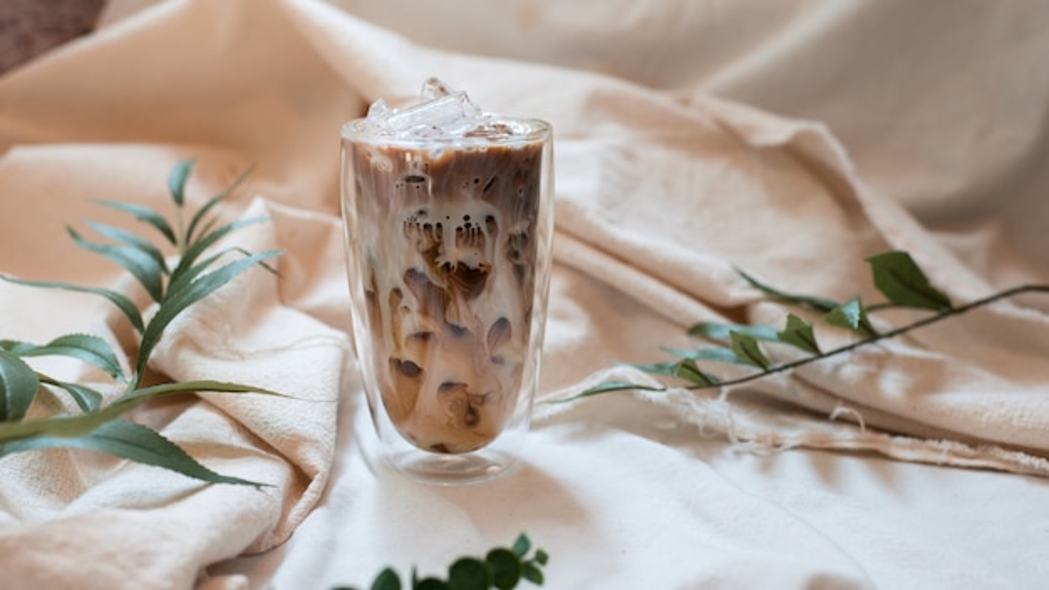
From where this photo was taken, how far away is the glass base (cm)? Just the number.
60.7
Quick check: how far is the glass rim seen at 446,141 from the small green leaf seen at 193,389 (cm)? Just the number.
13.1
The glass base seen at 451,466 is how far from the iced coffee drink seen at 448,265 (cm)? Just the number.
8.7
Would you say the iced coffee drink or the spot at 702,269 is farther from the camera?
spot at 702,269
